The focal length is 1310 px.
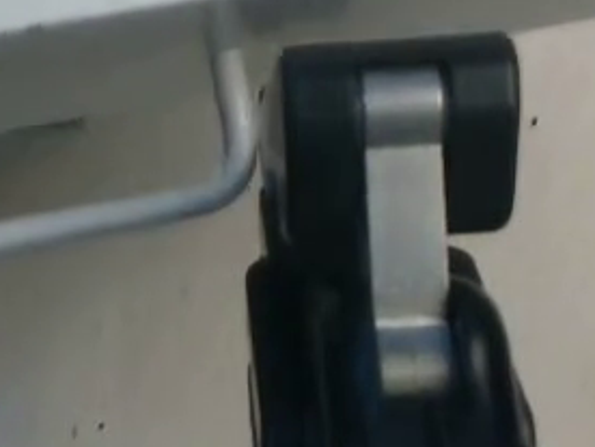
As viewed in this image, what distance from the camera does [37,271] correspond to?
0.519 m

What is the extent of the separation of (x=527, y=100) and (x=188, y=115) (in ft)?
0.468

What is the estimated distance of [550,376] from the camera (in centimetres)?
55.8

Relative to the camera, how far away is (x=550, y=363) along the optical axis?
55.9 centimetres

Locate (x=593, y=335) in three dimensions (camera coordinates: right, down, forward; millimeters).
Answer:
(122, 47, 564)

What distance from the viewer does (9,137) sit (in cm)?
52.4

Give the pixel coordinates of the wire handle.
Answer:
(67, 223)

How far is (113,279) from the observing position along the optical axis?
525 mm

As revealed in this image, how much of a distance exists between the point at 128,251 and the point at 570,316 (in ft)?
0.611

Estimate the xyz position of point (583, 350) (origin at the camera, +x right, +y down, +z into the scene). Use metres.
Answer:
(0.118, 0.054, 0.562)

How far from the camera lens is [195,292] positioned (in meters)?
0.532

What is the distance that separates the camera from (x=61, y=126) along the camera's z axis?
0.529m

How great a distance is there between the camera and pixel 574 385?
56.0cm
